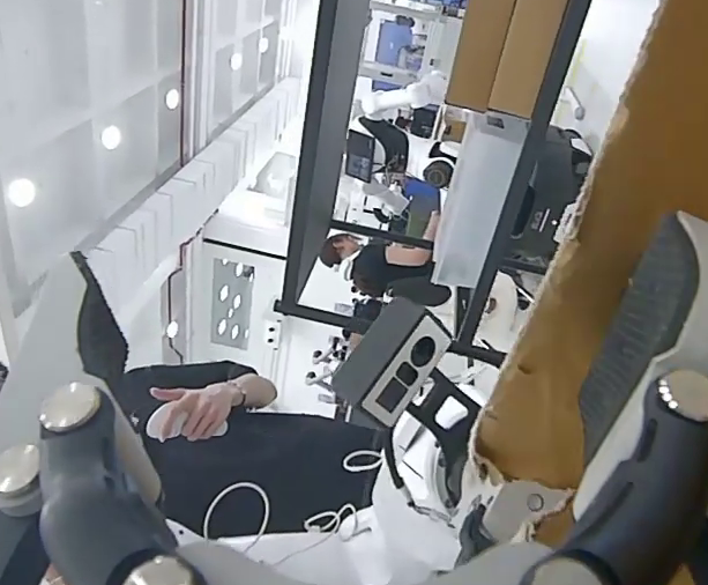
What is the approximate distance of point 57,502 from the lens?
0.08 meters

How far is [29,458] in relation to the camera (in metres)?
0.09

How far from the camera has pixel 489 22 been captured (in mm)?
688

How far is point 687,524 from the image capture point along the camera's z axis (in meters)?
0.07

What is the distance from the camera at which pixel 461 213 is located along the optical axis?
894 millimetres

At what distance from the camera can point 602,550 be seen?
7.0cm

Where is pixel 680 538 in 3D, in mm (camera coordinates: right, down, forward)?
(40, 31, 70)

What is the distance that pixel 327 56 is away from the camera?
2.474ft

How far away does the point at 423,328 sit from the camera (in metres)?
0.33

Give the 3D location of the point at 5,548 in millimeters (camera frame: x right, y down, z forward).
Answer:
(-47, 34, 83)

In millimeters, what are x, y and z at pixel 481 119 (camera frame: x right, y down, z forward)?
(179, -232, 781)

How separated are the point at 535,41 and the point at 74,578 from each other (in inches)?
29.11

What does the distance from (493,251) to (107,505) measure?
84.7cm

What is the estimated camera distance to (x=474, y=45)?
0.71m
